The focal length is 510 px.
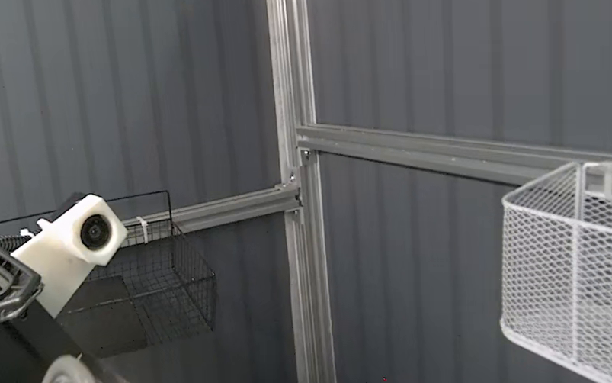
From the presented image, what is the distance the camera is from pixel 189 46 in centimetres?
77.9

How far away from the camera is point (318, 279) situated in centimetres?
94.5

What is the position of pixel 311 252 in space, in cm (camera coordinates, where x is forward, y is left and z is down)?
(93.2, 0.2, 9.7)

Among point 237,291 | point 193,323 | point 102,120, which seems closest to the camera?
point 102,120

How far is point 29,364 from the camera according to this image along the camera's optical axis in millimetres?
256

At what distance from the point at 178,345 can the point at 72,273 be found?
23.42 inches

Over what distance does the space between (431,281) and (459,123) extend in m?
0.20

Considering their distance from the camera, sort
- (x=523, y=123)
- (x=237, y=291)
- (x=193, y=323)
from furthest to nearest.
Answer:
(x=237, y=291) > (x=193, y=323) > (x=523, y=123)

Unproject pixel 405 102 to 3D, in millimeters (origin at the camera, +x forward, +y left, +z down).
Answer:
(727, -109, -105)

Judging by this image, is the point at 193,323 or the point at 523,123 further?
the point at 193,323

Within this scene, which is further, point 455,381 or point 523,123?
point 455,381

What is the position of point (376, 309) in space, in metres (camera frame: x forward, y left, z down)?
(0.855, -0.088, 0.163)

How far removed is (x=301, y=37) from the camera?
0.85 metres

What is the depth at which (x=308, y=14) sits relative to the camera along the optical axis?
2.772 ft

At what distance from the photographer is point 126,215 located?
754mm

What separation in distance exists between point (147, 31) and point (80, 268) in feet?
1.74

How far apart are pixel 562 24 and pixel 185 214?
492 mm

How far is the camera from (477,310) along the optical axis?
708mm

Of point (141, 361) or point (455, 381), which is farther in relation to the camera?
point (141, 361)

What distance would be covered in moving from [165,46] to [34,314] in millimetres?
573

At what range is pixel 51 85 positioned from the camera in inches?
26.14

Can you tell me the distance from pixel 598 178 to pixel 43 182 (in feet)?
2.00

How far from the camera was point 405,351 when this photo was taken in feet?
2.70
